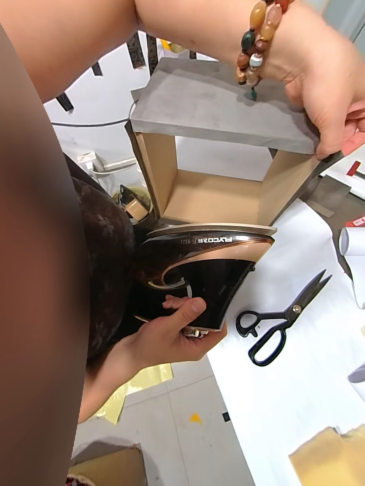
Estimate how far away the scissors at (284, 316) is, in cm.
38.2
